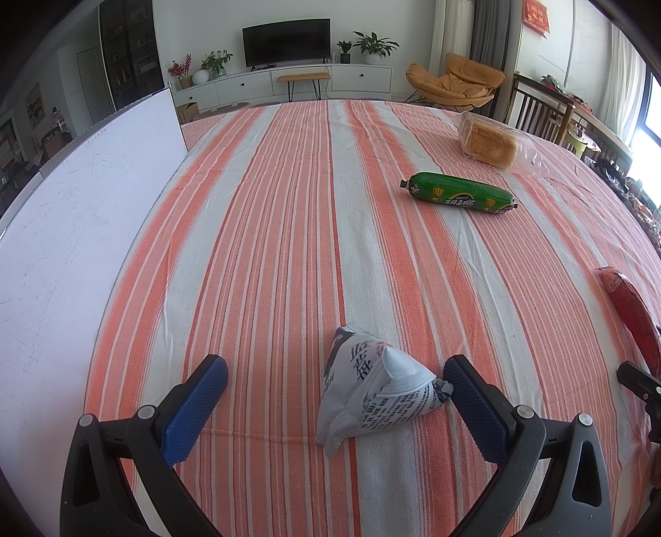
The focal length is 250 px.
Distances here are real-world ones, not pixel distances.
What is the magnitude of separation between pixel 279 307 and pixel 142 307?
0.312ft

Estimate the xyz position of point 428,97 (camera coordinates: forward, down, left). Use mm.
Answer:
(1368, -1330, -676)

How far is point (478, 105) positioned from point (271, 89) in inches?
74.37

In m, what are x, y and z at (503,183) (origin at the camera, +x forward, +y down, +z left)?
(0.217, -0.109, -0.186)

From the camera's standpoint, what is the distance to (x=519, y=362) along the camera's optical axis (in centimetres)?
10.8

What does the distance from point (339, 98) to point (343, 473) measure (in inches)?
108.88

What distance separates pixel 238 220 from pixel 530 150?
1.118 feet

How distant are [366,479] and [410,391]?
0.160 feet

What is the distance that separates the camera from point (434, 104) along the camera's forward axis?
146.6 cm

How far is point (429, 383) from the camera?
0.080m

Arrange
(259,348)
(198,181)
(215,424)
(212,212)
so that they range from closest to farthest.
(215,424), (259,348), (212,212), (198,181)

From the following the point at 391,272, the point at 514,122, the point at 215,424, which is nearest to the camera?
the point at 215,424

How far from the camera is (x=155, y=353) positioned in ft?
0.368

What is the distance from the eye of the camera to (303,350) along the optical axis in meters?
0.118

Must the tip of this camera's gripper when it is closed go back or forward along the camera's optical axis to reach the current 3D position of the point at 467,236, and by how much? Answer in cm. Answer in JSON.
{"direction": "forward", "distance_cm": 3.4}

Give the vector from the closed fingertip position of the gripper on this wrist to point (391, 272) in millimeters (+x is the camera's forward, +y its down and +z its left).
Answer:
(14, -41, -33)

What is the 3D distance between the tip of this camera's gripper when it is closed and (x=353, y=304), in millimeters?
26

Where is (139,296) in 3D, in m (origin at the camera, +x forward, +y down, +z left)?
(0.134, 0.009, 0.131)

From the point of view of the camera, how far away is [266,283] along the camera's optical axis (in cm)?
14.0

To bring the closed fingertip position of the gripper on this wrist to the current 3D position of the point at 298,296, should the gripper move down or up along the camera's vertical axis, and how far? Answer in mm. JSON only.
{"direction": "up", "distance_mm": 28}

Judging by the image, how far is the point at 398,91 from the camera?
1.990m

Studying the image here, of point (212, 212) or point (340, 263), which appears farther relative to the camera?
point (212, 212)

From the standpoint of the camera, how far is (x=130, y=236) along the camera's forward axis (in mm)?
162

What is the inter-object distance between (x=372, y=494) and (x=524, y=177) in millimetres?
352

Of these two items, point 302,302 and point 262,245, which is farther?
point 262,245

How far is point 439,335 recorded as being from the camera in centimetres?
12.1

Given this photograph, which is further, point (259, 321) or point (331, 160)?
point (331, 160)
